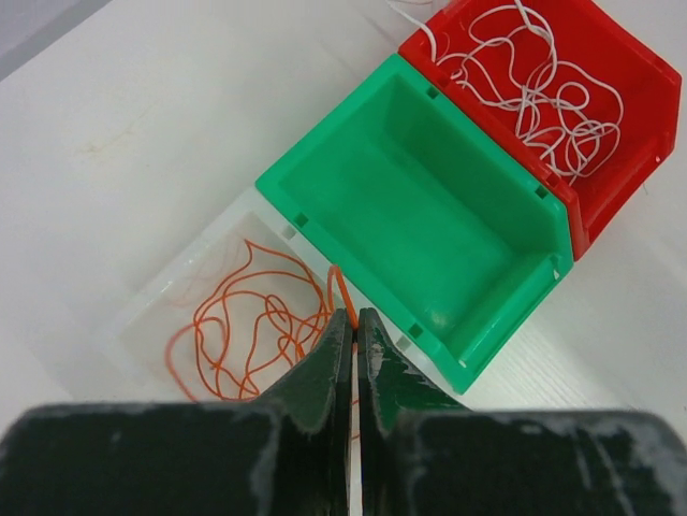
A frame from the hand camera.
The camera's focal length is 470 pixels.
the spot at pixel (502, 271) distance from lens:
0.337 meters.
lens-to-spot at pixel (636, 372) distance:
0.332 meters.
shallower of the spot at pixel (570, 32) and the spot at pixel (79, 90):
The spot at pixel (570, 32).
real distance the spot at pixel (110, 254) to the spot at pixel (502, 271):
0.285 meters.
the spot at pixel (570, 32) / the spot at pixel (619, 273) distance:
0.178 meters.
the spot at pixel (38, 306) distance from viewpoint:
0.331 meters.
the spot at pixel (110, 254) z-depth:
0.338 meters.
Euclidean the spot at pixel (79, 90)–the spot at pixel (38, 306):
0.163 meters.
